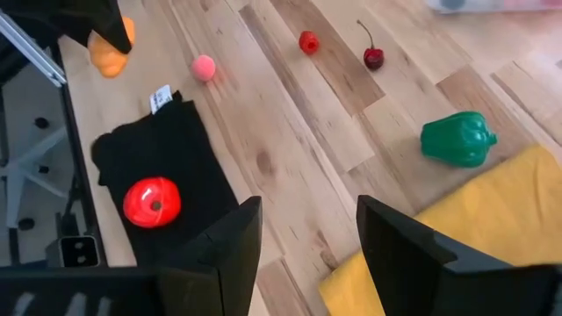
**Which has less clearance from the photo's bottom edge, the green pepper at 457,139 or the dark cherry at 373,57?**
the green pepper

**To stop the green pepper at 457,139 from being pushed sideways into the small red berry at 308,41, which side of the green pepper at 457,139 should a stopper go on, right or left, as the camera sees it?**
left

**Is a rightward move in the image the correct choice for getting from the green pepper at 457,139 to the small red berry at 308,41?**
no

